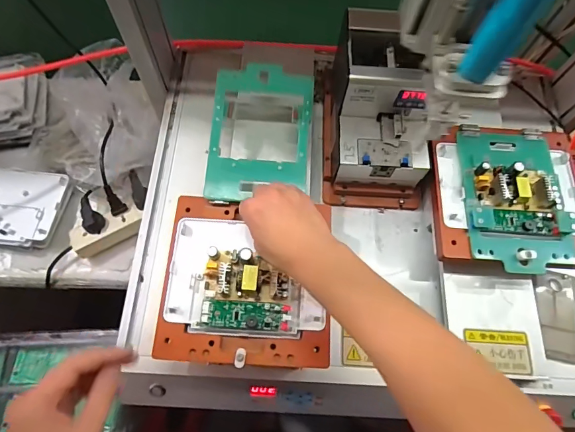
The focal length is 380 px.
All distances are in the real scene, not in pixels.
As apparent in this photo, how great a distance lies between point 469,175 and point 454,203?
0.046m

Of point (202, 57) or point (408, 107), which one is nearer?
point (408, 107)

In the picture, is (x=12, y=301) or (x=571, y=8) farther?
(x=12, y=301)

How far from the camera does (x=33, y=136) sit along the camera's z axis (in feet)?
2.385

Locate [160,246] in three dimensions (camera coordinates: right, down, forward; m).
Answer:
(-0.179, 0.043, 0.543)

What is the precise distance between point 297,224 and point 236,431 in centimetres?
111.3

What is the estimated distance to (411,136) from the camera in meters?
0.520

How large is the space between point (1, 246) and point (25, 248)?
0.055 meters

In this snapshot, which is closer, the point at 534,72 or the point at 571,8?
the point at 571,8

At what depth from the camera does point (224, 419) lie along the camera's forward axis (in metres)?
1.226

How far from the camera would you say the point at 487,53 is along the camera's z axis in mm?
320

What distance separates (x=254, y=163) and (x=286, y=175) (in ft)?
0.148

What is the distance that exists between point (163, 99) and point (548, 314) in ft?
2.117

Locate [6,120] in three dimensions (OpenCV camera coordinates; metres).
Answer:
(-0.516, -0.174, 0.706)

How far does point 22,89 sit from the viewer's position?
71.3cm

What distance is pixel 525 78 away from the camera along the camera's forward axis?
67.2 centimetres

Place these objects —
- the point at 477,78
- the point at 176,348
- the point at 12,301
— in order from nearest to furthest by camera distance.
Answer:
the point at 477,78 < the point at 176,348 < the point at 12,301

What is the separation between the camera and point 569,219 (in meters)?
0.490

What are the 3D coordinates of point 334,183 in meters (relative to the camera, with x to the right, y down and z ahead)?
(0.068, -0.047, 0.553)

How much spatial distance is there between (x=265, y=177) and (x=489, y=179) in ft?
0.971

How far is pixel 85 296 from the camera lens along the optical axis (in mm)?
1046

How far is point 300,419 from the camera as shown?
1.331 metres

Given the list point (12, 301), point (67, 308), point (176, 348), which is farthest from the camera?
point (67, 308)
